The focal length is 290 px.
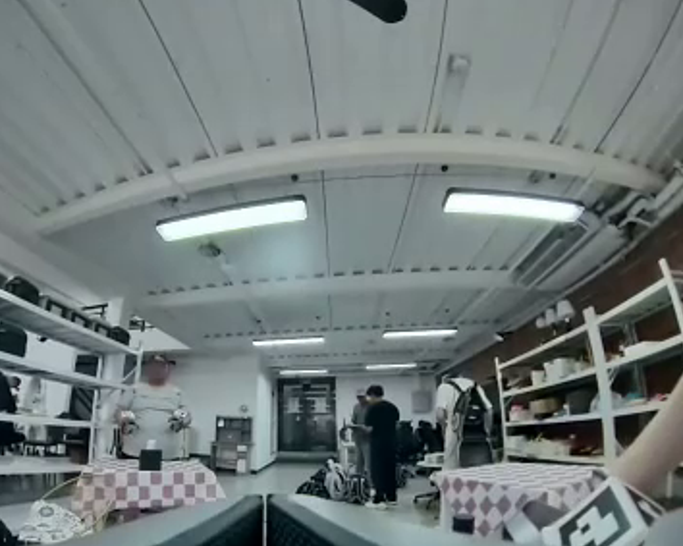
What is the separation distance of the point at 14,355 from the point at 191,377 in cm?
440.9

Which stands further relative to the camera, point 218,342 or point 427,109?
point 218,342

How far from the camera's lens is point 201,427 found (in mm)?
4715

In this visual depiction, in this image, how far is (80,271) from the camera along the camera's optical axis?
2558 millimetres

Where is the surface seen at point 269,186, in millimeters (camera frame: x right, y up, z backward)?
(-563, 729, -2383)

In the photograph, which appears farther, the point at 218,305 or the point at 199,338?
the point at 199,338

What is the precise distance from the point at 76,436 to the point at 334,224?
4.338 m

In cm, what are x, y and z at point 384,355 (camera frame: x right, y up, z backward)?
(86.4, -153.8, -548.6)

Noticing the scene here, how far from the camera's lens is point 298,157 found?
1.995 meters

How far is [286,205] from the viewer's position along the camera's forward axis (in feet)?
6.796

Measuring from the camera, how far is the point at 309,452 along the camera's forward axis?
510.4 centimetres

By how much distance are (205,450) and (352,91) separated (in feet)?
19.531

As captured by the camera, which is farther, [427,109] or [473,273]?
[473,273]

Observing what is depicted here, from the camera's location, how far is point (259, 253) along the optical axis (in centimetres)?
321.1

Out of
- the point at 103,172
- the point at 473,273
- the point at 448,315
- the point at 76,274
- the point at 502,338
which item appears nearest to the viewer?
the point at 103,172

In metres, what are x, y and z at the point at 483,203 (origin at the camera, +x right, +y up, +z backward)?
(1.043, 0.531, -2.203)

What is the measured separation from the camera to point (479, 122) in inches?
80.82

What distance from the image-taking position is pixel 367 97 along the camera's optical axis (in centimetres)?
184.8

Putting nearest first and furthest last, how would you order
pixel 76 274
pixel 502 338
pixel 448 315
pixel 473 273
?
pixel 76 274, pixel 473 273, pixel 502 338, pixel 448 315

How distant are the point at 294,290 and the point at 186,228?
1.864 meters

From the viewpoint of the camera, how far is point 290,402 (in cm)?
550.8

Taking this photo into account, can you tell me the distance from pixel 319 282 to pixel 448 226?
1641 millimetres

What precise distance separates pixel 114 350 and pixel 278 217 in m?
2.349
